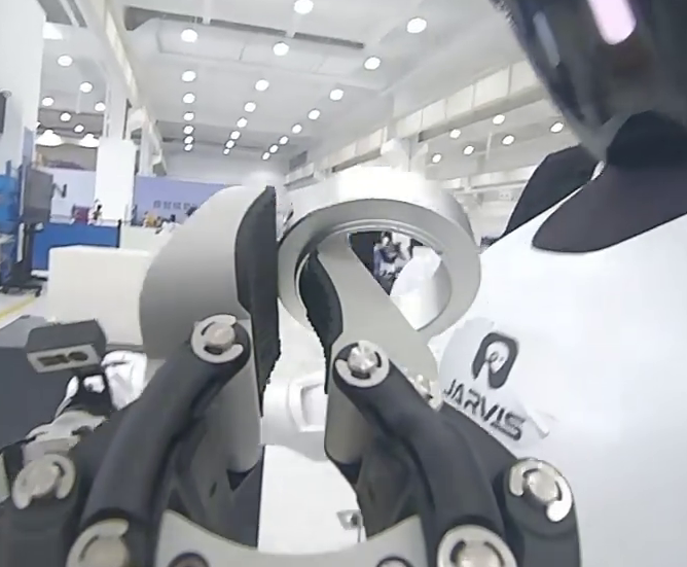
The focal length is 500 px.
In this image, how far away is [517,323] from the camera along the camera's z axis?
0.982 ft

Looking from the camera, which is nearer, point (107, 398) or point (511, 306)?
point (511, 306)

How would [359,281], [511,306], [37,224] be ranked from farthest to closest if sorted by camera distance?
[37,224] > [511,306] > [359,281]

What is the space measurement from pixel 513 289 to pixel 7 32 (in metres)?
6.64

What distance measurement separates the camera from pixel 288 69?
25.323ft

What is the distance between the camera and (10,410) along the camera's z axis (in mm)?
1132

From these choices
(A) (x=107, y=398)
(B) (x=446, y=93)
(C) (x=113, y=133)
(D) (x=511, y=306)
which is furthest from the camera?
(B) (x=446, y=93)

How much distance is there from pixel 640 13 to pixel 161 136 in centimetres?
822.2

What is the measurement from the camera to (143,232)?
6650mm

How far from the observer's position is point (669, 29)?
26.7cm

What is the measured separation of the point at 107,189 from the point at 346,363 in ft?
26.32

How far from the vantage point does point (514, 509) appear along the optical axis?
0.253 ft

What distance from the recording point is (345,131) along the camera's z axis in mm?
8356

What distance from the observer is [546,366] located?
0.27 meters

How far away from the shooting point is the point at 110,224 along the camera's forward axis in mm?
6957

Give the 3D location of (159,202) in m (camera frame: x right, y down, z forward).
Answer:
(-2.777, -1.222, 7.163)

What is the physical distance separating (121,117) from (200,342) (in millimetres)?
8323

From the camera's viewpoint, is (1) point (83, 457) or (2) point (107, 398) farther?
(2) point (107, 398)

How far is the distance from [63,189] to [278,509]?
6635 mm

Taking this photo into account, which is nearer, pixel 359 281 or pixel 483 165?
pixel 359 281

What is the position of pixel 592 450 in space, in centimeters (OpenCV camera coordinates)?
(11.3, 7.6, 24.1)

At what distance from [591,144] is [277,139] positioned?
26.656 feet

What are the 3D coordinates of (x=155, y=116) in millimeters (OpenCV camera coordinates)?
(-3035, -2696, 7513)
